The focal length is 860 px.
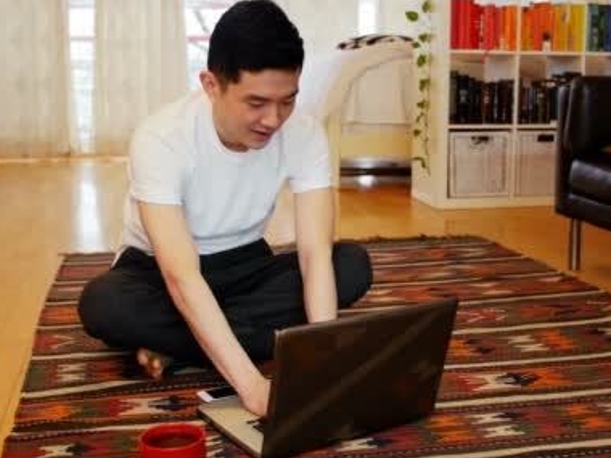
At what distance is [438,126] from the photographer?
3817mm

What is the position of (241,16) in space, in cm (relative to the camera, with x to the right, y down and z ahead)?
(-9, -31, 124)

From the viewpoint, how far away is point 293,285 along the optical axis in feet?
5.49

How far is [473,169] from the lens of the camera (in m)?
3.84

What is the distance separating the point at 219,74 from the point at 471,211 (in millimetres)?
2611

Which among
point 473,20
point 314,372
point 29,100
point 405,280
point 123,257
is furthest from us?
point 29,100

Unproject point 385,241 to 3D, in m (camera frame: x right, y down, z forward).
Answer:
(0.28, 0.05, 3.01)

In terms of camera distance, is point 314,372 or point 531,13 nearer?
point 314,372

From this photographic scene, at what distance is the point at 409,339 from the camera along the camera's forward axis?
1.27m

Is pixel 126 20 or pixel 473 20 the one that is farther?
pixel 126 20

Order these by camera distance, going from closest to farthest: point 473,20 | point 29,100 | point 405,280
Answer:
point 405,280
point 473,20
point 29,100

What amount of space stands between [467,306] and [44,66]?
4205 millimetres

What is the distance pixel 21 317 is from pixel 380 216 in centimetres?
177

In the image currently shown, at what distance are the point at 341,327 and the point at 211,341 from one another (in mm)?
243

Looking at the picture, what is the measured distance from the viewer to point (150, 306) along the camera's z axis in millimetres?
1613

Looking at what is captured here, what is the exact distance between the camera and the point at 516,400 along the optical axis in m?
1.54

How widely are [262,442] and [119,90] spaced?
15.5 feet

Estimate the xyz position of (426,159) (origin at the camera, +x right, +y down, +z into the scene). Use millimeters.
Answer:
(564, -321, 3973)

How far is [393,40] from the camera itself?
4326 millimetres

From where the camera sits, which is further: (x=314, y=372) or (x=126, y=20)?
(x=126, y=20)

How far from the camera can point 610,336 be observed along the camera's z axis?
6.26ft

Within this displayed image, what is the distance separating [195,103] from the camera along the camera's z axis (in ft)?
4.92

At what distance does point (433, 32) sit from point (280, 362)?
298 cm
